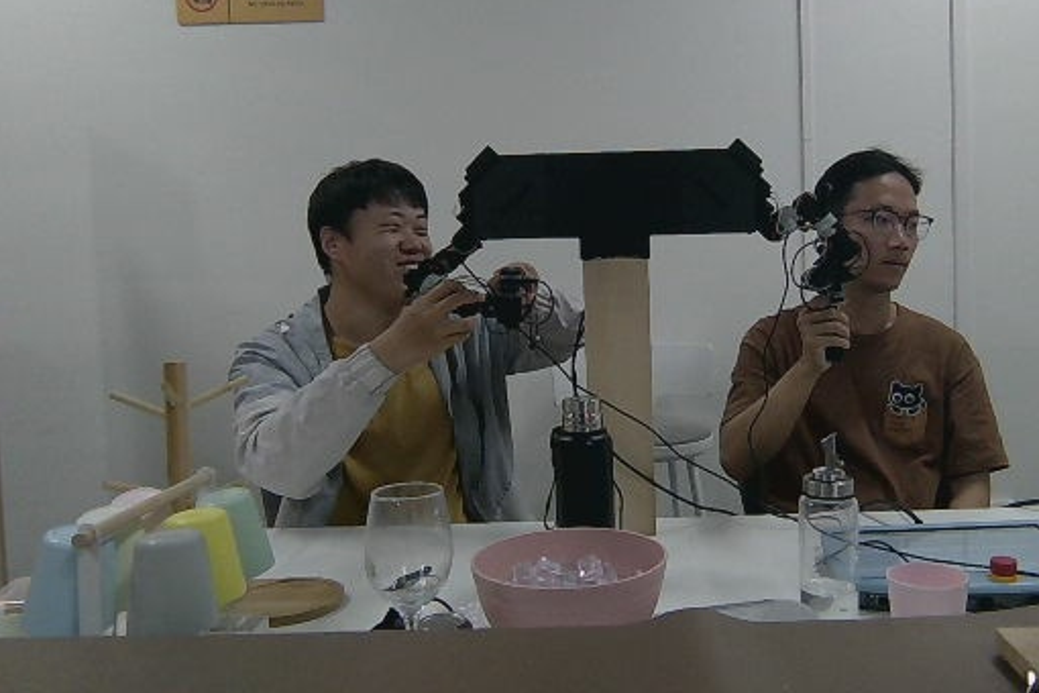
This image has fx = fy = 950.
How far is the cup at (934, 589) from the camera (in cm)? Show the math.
Actual span ≈ 7.0 cm
Endpoints: (889, 589), (966, 589)
Span in pixels = 966 - 889 = 77 px
Depth = focal length × actual span / span in pixels = 950 × 7.0 / 77 = 86.4 cm
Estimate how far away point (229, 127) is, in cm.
259.1
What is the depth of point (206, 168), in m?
2.591
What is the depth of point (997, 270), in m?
2.682
